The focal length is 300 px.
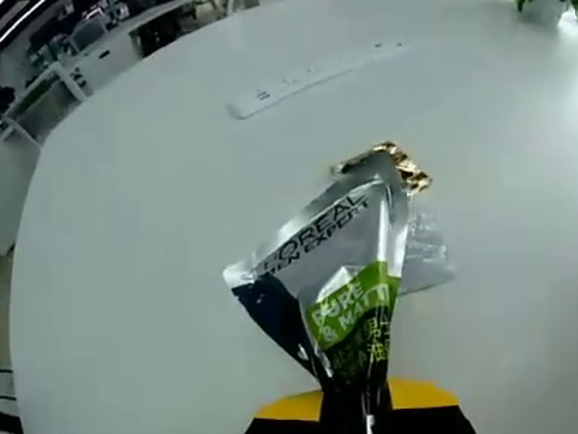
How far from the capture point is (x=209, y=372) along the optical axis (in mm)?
177

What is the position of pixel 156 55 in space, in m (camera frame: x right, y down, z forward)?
(-0.380, -0.433, 0.671)

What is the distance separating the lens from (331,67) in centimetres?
37.1

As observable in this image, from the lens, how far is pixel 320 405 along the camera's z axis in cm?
8.0

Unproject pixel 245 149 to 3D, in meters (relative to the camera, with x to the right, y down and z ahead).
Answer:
(-0.046, -0.069, 0.298)

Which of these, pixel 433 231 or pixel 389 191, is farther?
pixel 433 231

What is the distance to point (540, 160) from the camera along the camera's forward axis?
20.9cm

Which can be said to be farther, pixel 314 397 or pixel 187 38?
pixel 187 38

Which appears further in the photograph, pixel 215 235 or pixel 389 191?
pixel 215 235

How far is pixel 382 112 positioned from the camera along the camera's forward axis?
11.34 inches

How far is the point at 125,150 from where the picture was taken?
380mm

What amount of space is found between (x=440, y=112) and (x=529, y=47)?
370 millimetres

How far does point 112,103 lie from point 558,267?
761 mm

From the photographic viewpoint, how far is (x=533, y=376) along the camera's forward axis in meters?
0.117

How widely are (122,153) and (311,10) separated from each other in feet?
1.729

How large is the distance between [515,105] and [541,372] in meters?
0.298

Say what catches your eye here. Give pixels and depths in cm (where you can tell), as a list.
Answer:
- round white table (147,273): 23.9 cm
- small clear plastic packet (423,245)
- crinkled gold foil packet (413,177): 22.7 cm
- long white power strip (305,78): 36.3 cm

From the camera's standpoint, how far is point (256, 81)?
390mm
